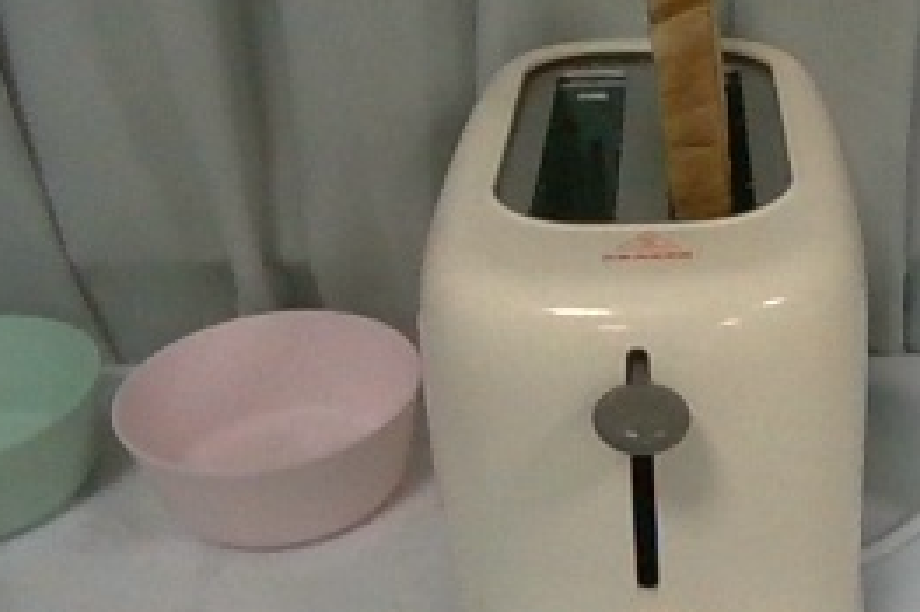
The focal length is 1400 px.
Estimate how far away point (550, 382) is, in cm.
36.9
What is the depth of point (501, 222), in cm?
39.4
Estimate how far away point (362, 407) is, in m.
0.58
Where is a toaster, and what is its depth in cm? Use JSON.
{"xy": [641, 379], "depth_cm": 36.2}
